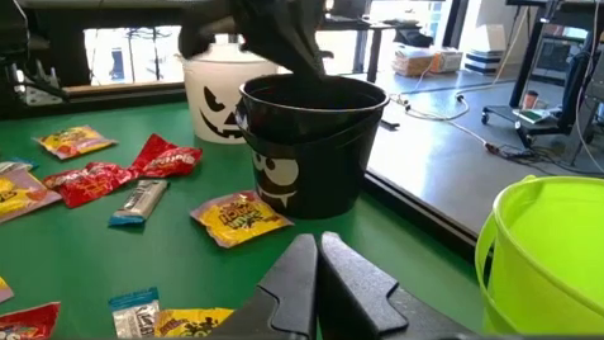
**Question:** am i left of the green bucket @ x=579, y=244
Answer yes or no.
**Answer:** Yes

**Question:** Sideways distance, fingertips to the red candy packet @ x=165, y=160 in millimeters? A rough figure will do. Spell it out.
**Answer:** Left by one hundred forty-nine millimetres

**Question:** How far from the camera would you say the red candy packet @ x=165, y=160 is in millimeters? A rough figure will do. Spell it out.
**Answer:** Four hundred ninety millimetres

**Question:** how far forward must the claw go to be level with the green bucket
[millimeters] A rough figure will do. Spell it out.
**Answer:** One hundred thirty-three millimetres

